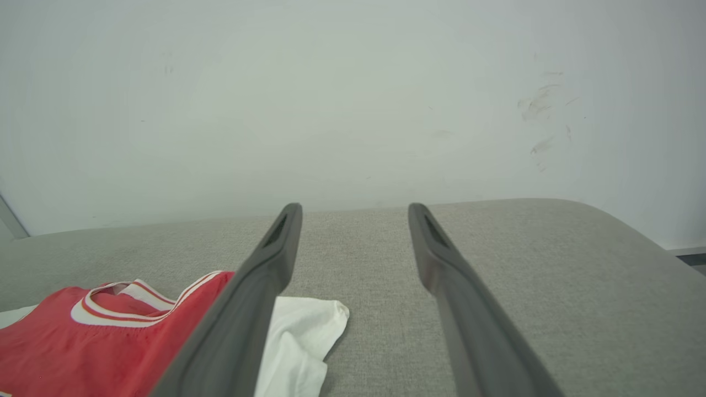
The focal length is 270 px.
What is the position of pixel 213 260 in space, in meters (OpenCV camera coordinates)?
(-0.173, 0.081, 0.335)

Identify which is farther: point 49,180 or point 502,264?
point 49,180

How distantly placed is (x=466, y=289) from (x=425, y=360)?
0.535 ft

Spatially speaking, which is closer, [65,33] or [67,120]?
[65,33]

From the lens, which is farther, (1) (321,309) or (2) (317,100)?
(2) (317,100)

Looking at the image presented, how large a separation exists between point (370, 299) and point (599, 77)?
0.604 m

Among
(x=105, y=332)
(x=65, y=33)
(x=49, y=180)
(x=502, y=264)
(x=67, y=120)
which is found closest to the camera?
(x=105, y=332)

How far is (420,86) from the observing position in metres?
0.519

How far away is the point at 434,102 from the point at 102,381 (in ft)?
1.895

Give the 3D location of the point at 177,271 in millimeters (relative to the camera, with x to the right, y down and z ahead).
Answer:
(-210, 91, 322)

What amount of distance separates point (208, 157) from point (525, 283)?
2.069 feet

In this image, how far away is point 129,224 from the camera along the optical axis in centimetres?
71.1

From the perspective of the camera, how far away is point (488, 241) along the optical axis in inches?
12.53

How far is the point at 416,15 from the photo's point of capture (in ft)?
1.546

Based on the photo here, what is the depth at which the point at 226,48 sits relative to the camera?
1.687 ft

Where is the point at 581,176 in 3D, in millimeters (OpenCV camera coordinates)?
(500, -41, 572)

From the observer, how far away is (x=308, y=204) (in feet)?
2.101

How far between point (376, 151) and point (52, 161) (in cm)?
81.3

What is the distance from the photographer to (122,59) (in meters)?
0.533

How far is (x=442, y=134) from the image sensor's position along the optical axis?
0.554 metres

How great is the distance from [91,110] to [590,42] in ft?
3.375

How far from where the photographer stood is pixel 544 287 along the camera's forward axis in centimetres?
25.0

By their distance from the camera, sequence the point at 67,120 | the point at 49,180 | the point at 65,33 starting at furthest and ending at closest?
the point at 49,180
the point at 67,120
the point at 65,33
